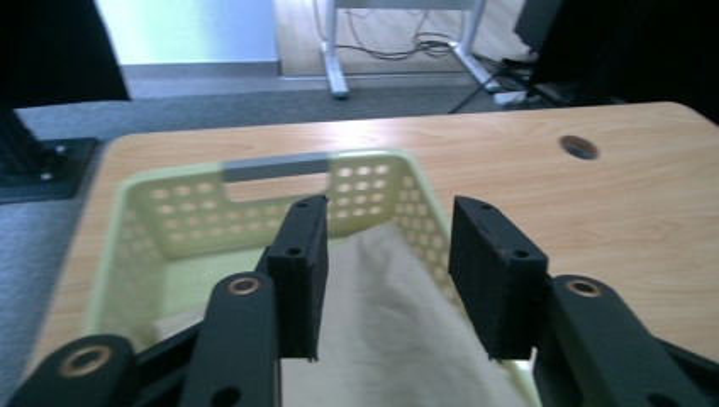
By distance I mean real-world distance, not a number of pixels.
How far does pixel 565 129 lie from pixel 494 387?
15.02 inches

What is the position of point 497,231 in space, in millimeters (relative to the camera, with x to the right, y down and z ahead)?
(31, 6, 84)

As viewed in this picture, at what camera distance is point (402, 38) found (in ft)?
7.150

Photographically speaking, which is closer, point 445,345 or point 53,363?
point 53,363

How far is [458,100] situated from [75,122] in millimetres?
1615

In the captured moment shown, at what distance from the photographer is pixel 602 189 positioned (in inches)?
16.25

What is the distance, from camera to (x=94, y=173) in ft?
4.075

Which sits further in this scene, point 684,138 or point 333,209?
point 684,138

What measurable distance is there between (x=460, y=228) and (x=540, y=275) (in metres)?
0.027

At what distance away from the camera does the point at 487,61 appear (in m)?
2.013

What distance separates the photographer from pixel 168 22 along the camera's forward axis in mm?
1486

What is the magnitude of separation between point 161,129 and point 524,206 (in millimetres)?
1427

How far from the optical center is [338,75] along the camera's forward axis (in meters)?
1.727

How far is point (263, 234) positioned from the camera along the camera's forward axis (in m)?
0.310

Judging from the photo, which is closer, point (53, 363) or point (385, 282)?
point (53, 363)

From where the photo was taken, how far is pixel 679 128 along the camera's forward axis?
51.7cm

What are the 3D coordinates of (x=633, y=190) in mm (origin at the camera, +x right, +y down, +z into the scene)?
(312, -15, 416)
